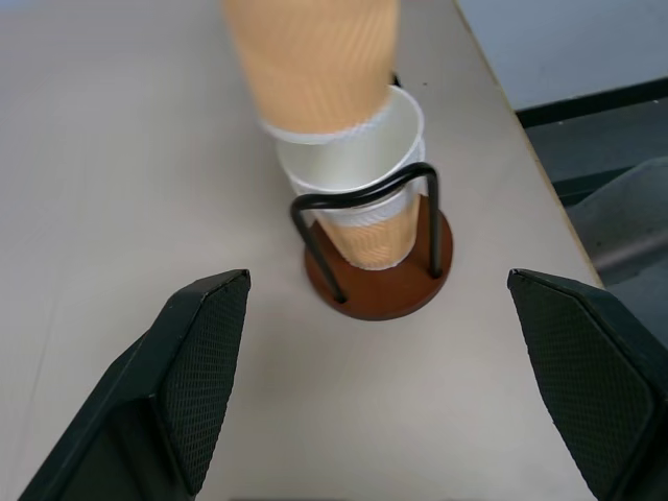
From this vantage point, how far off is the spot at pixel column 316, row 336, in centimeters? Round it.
The depth is 27 cm.

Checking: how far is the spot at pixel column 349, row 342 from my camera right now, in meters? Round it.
Estimated at 0.26 m.

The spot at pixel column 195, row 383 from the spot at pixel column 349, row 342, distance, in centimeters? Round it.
Somewhere around 20 cm.

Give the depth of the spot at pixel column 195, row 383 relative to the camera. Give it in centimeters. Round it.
The camera is 7 cm from the spot at pixel column 195, row 383.

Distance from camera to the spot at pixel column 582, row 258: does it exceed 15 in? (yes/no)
No

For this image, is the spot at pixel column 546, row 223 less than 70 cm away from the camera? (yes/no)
Yes

